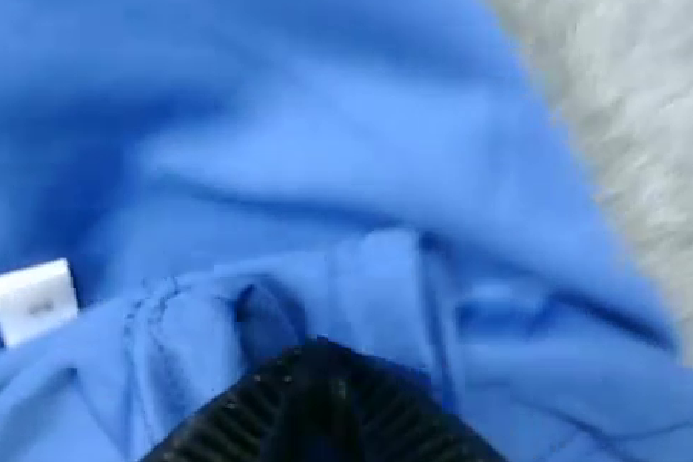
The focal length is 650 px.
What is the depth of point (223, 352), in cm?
13.2
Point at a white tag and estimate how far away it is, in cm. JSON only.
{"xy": [36, 300], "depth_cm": 13.5}
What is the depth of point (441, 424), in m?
0.107
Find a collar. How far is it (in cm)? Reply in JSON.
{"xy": [388, 278], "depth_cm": 12.8}
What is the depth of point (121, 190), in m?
0.130
